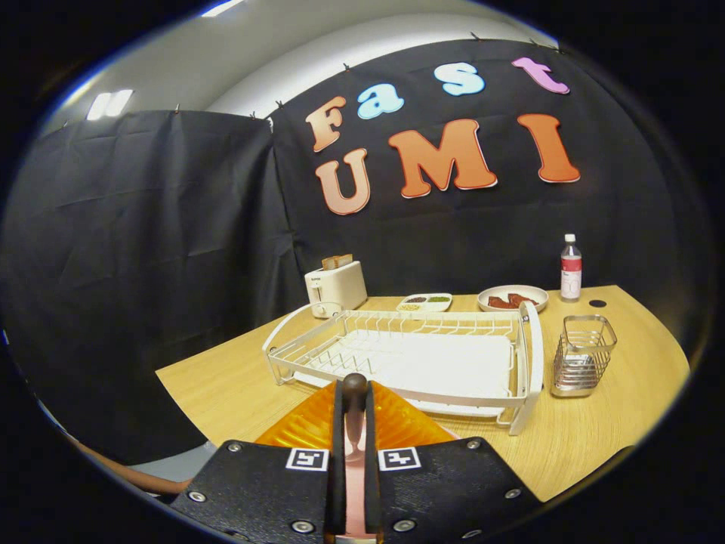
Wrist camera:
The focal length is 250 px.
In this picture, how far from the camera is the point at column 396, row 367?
15.0 inches
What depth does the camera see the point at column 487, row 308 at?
21.1 inches
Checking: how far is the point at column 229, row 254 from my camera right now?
39.6 inches
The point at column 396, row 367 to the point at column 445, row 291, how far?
20.5 inches
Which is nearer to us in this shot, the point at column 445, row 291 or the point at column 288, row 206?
The point at column 445, row 291
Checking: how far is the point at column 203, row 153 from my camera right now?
35.4 inches
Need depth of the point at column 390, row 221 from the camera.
35.3 inches
